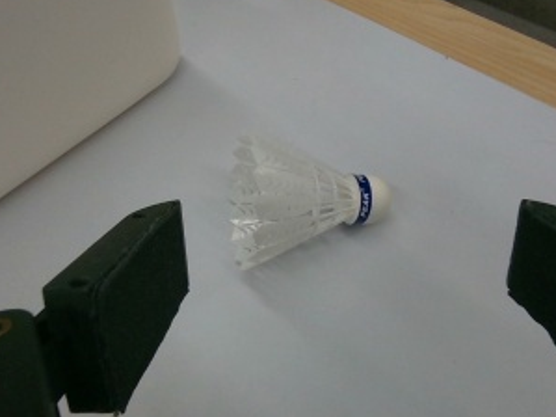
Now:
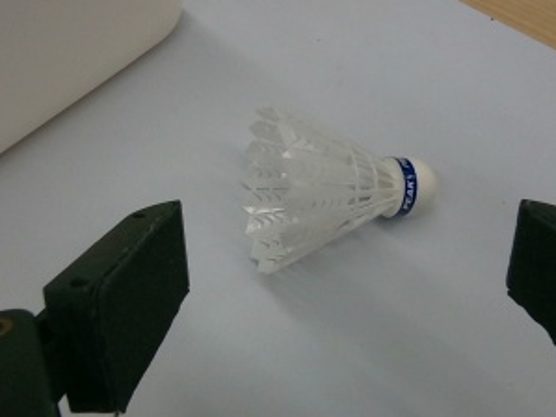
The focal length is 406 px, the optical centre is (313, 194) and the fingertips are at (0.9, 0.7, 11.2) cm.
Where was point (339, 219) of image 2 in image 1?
[306, 225]
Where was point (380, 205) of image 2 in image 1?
[341, 213]
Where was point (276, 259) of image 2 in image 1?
[256, 261]
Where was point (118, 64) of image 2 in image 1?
[124, 104]
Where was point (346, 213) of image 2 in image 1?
[312, 219]
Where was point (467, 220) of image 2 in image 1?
[420, 226]
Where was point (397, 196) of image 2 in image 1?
[355, 206]
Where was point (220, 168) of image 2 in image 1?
[210, 188]
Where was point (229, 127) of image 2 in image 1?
[217, 153]
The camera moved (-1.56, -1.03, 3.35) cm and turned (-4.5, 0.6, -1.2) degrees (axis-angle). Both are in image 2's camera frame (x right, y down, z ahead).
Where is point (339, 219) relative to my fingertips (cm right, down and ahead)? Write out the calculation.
Match in image 1: (306, 225)
Lens distortion: small
Corrected for the turn = (306, 225) rotated by (4.5, -0.6, 1.2) degrees = (301, 193)
Parallax in x = 301 - 339 = -38 px
Pixels from centre = 301 - 313 = -12 px
Depth = (focal length × move right - pixels from centre × move ahead) / parallax = (406 × (-1.56) - (-12) × 3.35) / (-38) = (-633.36 - (-40.2)) / (-38) = -593.16 / (-38) = 15.6 cm
Right of the camera = (x - centre x) × depth / focal length = (339 - 313) × 15.6 / 406 = 1.0 cm
Down from the camera = (y - centre y) × depth / focal length = (219 - 194) × 15.6 / 406 = 1.0 cm
Offset = (right, down, depth) - fingertips = (1.0, 1.0, 15.6) - (0.9, 0.7, 11.2) = (0.1, 0.3, 4.4) cm
Between the fingers? no
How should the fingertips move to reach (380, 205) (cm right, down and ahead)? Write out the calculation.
Match in image 1: (341, 213)
Lens distortion: small
Corrected for the turn = (341, 213) rotated by (4.5, -0.6, 1.2) degrees = (337, 182)
Parallax in x = 337 - 380 = -43 px
Pixels from centre = 337 - 313 = 24 px
Depth = (focal length × move right - pixels from centre × move ahead) / parallax = (406 × (-1.56) - 24 × 3.35) / (-43) = (-633.36 - 80.4) / (-43) = -713.76 / (-43) = 16.6 cm
Right of the camera = (x - centre x) × depth / focal length = (380 - 313) × 16.6 / 406 = 2.7 cm
Down from the camera = (y - centre y) × depth / focal length = (205 - 194) × 16.6 / 406 = 0.4 cm
Offset = (right, down, depth) - fingertips = (2.7, 0.4, 16.6) - (0.9, 0.7, 11.2) = (1.8, -0.3, 5.4) cm
Between the fingers? no
